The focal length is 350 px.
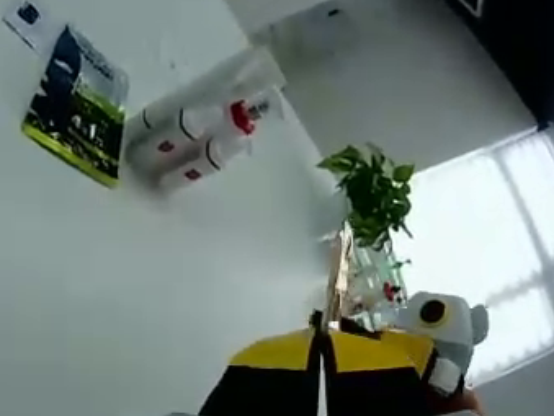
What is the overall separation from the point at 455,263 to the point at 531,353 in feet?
3.213

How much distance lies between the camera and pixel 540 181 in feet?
7.189

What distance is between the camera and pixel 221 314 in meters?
0.426

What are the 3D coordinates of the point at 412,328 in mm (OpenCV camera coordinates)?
(112, 106, 266)

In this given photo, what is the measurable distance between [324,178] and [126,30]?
1375 millimetres

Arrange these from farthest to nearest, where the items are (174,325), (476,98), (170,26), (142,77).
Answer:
(476,98)
(170,26)
(142,77)
(174,325)

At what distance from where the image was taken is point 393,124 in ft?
8.995

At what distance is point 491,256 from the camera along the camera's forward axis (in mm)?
2215

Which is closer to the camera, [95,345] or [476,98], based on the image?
[95,345]

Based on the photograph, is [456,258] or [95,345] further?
[456,258]

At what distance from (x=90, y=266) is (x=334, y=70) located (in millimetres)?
3203

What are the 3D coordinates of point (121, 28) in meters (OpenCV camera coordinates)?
(-0.221, -0.236, 0.392)

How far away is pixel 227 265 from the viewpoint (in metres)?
0.490

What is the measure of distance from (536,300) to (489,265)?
50.2 cm

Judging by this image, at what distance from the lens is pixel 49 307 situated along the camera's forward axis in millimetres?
205

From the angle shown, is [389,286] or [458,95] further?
[458,95]

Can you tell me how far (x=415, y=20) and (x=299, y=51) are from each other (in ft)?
4.162

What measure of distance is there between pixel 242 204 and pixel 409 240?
216.1 centimetres

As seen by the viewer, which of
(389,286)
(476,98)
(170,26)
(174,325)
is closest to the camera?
(174,325)

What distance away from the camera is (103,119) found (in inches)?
12.62

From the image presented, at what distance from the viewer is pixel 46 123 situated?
0.799ft

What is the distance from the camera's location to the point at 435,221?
2.453m

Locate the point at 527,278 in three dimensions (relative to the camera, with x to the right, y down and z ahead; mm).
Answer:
(1842, 584, 2061)
